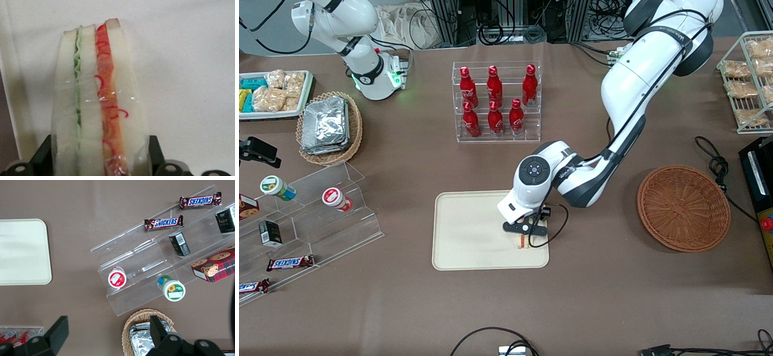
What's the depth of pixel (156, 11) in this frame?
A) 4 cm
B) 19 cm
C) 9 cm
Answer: B
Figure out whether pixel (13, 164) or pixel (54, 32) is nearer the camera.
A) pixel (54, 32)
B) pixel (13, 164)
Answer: B
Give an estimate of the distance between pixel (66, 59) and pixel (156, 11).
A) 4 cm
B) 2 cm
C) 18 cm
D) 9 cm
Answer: D
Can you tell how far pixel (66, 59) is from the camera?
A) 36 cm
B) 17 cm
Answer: B
